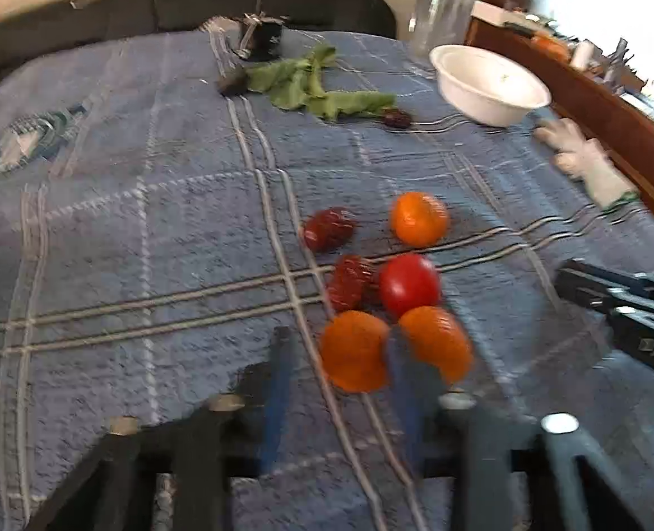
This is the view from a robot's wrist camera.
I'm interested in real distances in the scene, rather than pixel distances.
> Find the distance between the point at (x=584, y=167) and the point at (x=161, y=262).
The Euclidean distance from the point at (x=584, y=167) to the point at (x=161, y=262) measures 397 mm.
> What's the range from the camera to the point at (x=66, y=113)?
The range from the camera to the point at (x=66, y=113) is 256 mm.
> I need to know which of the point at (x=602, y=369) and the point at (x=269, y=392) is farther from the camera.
Checking the point at (x=602, y=369) against the point at (x=269, y=392), the farther from the camera turns out to be the point at (x=602, y=369).
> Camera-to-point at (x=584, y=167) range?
As far as I can tell, the point at (x=584, y=167) is 286 mm from the camera.
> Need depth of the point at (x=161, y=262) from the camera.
In camera coordinates, the point at (x=161, y=262) has a depth of 164 mm.
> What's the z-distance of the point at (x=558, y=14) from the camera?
The point at (x=558, y=14) lies at roughly 711 mm from the camera.
